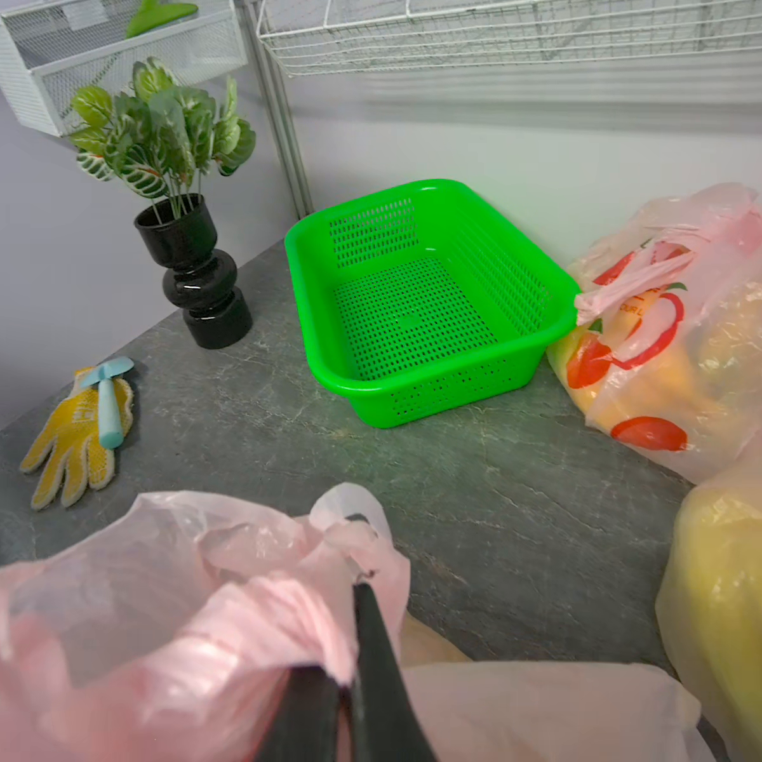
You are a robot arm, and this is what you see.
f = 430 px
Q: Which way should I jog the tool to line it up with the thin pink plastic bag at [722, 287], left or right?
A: Right
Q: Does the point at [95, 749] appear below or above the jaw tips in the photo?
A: Below
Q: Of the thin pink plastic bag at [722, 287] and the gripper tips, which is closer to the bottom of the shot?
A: The gripper tips
